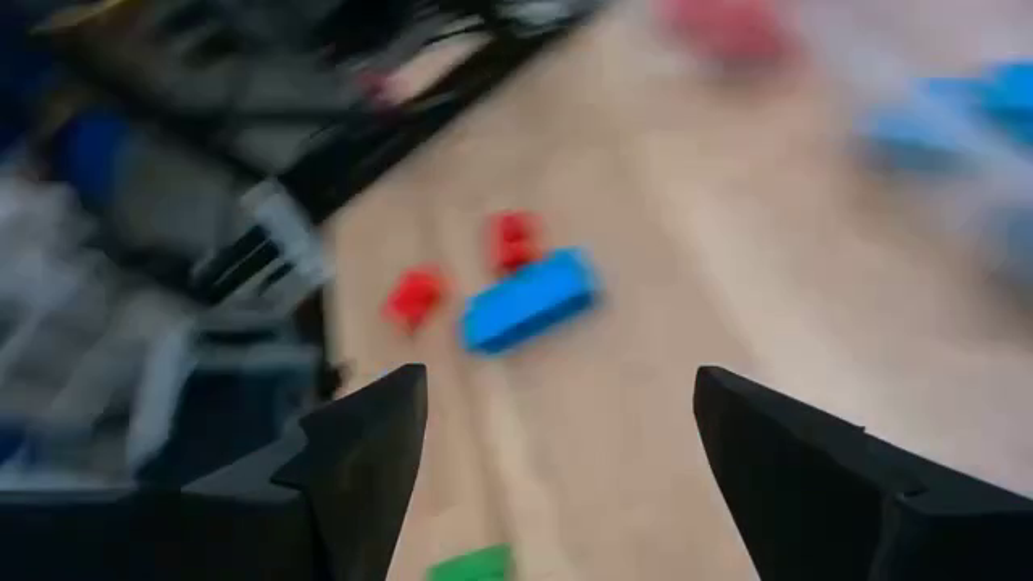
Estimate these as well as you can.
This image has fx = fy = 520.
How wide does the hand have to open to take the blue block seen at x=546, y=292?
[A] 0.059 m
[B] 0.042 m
[A] 0.059 m

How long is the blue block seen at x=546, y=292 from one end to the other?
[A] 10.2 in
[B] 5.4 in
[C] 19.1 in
[B] 5.4 in

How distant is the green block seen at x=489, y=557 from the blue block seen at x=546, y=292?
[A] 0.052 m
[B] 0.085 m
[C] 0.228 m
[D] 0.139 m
[C] 0.228 m

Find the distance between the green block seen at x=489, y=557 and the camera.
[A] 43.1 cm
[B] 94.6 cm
[A] 43.1 cm

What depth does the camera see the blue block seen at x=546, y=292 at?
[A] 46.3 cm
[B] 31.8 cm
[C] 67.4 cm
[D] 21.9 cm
[A] 46.3 cm

